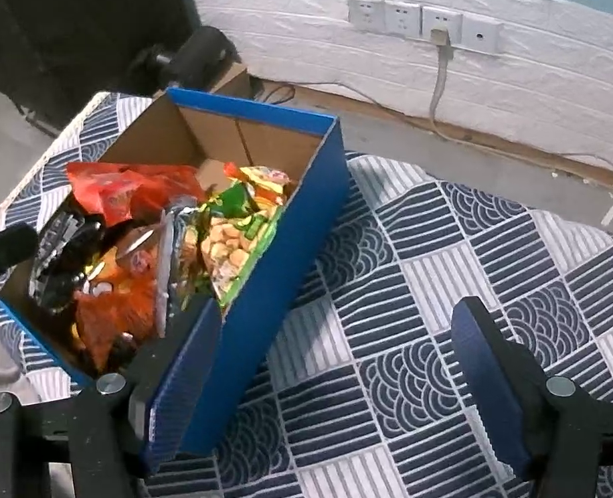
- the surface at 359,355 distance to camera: 0.342m
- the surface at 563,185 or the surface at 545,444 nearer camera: The surface at 545,444
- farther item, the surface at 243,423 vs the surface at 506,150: The surface at 506,150
